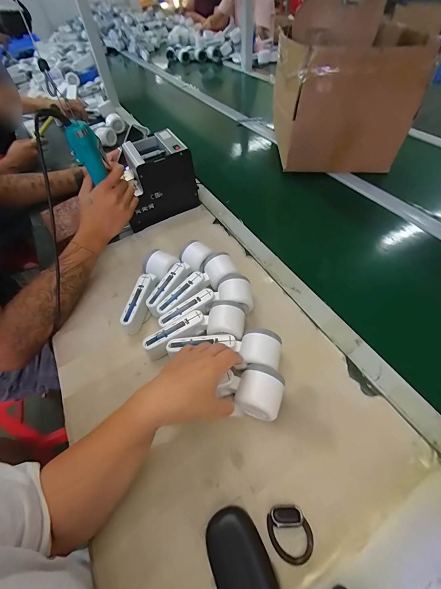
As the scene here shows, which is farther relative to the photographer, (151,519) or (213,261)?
(213,261)

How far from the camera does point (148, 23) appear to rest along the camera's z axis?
168.9cm

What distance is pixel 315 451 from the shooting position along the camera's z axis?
0.364m

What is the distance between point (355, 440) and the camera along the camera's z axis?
371 mm

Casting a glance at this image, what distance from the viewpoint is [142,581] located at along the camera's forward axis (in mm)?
311

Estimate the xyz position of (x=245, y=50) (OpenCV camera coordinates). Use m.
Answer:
(0.112, -1.118, 1.177)

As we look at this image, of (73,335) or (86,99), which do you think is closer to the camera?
(73,335)

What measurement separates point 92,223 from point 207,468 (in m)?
0.450

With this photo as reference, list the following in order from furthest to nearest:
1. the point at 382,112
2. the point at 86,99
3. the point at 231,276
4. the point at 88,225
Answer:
the point at 86,99 > the point at 382,112 > the point at 88,225 > the point at 231,276

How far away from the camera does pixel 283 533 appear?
1.051 ft

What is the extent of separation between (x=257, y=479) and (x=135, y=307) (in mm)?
301

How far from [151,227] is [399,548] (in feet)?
2.119

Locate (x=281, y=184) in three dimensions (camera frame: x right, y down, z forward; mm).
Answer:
(179, -328, 794)

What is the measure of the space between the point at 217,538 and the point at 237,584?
0.038m

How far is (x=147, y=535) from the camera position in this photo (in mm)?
330

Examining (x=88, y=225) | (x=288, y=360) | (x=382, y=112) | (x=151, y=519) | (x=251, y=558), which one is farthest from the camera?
(x=382, y=112)

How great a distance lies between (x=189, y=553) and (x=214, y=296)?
31.9 cm

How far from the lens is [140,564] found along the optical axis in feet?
1.044

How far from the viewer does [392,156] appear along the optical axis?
0.675 metres

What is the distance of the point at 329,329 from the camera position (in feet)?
1.518

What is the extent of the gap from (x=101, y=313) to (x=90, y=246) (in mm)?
148

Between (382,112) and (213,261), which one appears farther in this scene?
(382,112)

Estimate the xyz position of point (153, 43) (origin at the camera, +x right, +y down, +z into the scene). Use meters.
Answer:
(-0.415, -1.547, 1.565)
